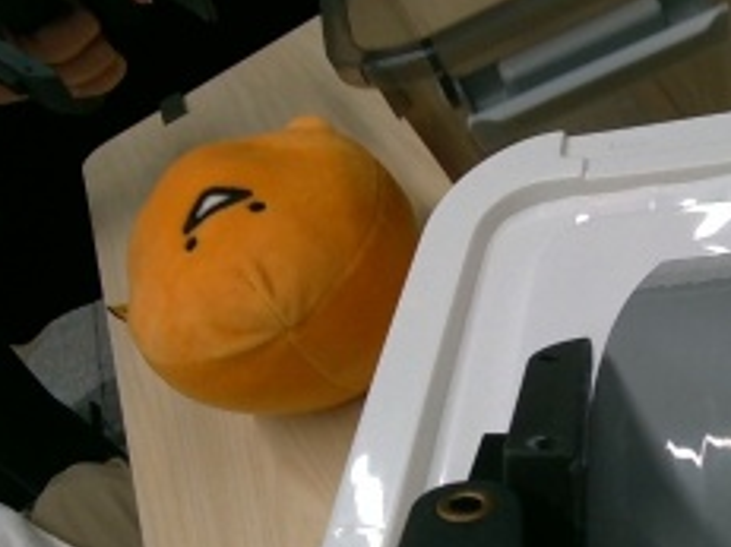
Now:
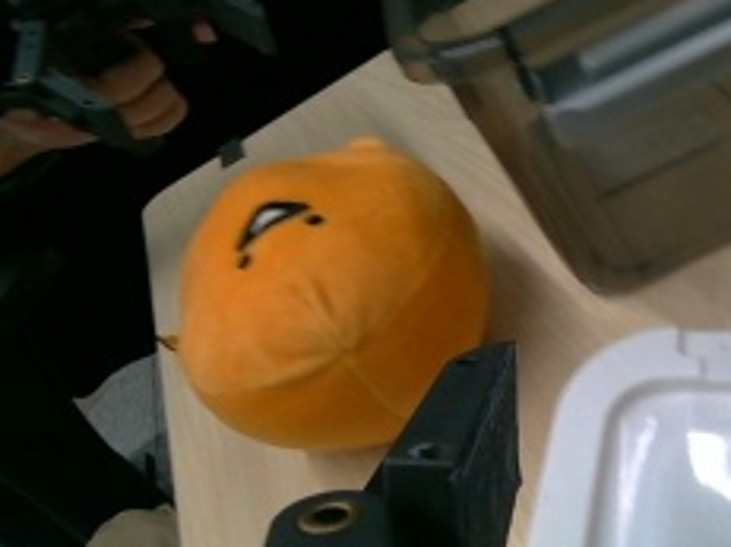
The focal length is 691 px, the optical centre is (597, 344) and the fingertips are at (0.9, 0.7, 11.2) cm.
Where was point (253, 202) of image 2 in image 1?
[198, 186]
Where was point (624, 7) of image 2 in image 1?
[540, 26]
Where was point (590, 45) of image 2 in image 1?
[509, 57]
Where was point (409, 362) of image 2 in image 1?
[346, 336]
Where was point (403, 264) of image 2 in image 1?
[340, 249]
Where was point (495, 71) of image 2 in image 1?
[422, 79]
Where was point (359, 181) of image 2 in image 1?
[298, 167]
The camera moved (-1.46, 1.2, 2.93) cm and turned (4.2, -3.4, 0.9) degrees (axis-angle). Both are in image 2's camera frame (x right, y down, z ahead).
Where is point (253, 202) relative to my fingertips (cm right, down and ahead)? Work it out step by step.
Match in image 1: (198, 186)
Lens distortion: small
Without the rotation = (198, 186) rotated by (-4.2, 3.4, -0.9) degrees = (254, 248)
Disparity in y = 248 - 202 = 46 px
Pixels from centre = 248 - 344 = -96 px
Depth = (focal length · move down - pixels from centre · move ahead) / disparity = (691 · 1.2 - (-96) · 2.93) / 46 = (829.2 - (-281.28)) / 46 = 1110.48 / 46 = 24.1 cm
Right of the camera = (x - centre x) · depth / focal length = (253 - 597) · 24.1 / 691 = -12.0 cm
Down from the camera = (y - centre y) · depth / focal length = (202 - 344) · 24.1 / 691 = -5.0 cm
Offset = (right, down, depth) - fingertips = (-12.0, -5.0, 24.1) - (0.9, 0.7, 11.2) = (-12.9, -5.7, 12.9) cm
Between the fingers? no
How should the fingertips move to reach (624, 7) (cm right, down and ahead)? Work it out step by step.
Match in image 1: (540, 26)
Lens distortion: small
Without the rotation = (540, 26) rotated by (-4.2, 3.4, -0.9) degrees = (578, 87)
Disparity in y = 87 - 7 = 80 px
Pixels from centre = 87 - 344 = -257 px
Depth = (focal length · move down - pixels from centre · move ahead) / disparity = (691 · 1.2 - (-257) · 2.93) / 80 = (829.2 - (-753.01)) / 80 = 1582.21 / 80 = 19.8 cm
Right of the camera = (x - centre x) · depth / focal length = (624 - 597) · 19.8 / 691 = 0.8 cm
Down from the camera = (y - centre y) · depth / focal length = (7 - 344) · 19.8 / 691 = -9.7 cm
Offset = (right, down, depth) - fingertips = (0.8, -9.7, 19.8) - (0.9, 0.7, 11.2) = (-0.1, -10.4, 8.6) cm
Between the fingers? no
